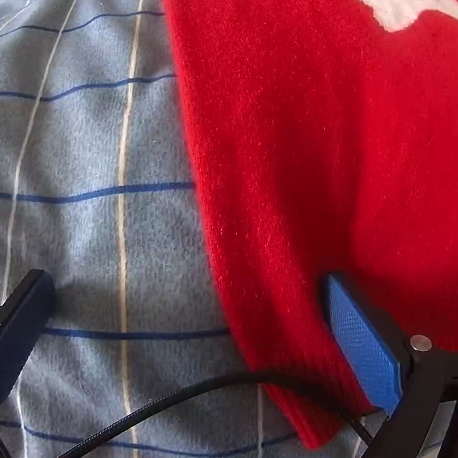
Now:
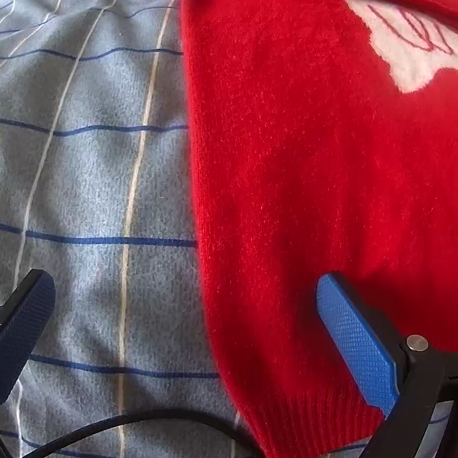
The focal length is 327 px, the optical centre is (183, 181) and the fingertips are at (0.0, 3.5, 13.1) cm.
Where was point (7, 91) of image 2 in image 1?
out of view
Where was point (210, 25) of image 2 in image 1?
out of view
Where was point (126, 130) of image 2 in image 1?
[113, 85]
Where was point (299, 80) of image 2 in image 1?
[283, 25]
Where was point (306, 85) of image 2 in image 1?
[291, 30]
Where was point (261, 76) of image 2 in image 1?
[245, 24]
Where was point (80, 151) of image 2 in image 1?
[68, 111]
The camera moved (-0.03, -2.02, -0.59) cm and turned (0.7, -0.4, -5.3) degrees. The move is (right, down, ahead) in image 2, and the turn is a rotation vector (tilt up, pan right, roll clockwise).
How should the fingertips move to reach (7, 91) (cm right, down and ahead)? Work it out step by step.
Same point in image 1: out of view, so can't triangulate
Depth: about 15.8 cm
Right of the camera: about -9.8 cm
Down from the camera: about -5.0 cm
Offset = (right, down, depth) - fingertips = (-9.8, -5.0, 15.8) - (0.0, 3.5, 13.1) = (-9.8, -8.5, 2.7) cm
Would the fingertips close on that exact spot? no
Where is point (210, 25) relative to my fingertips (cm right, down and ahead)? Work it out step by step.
Same point in image 1: out of view, so can't triangulate
Depth: about 17.5 cm
Right of the camera: about 1.6 cm
Down from the camera: about -9.2 cm
Offset = (right, down, depth) - fingertips = (1.6, -9.2, 17.5) - (0.0, 3.5, 13.1) = (1.6, -12.7, 4.4) cm
Would the fingertips close on that exact spot? no
